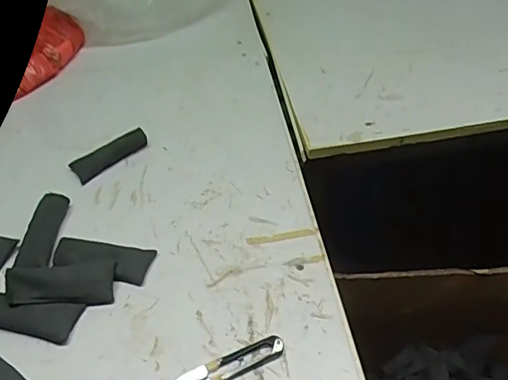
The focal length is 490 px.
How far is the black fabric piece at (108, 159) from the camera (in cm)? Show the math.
Opposite edges: (75, 174), (144, 131)
Real size ≈ 10.7 cm
Apparent size = √((144 - 75)² + (174 - 131)²) = 81 px
Distance = focal length · real size / apparent size = 490 · 10.7 / 81 = 64.7 cm
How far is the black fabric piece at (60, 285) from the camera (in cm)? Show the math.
Opposite edges: (5, 282), (113, 281)
Real size ≈ 11.0 cm
Apparent size = √((113 - 5)² + (282 - 281)²) = 108 px
Distance = focal length · real size / apparent size = 490 · 11.0 / 108 = 49.9 cm
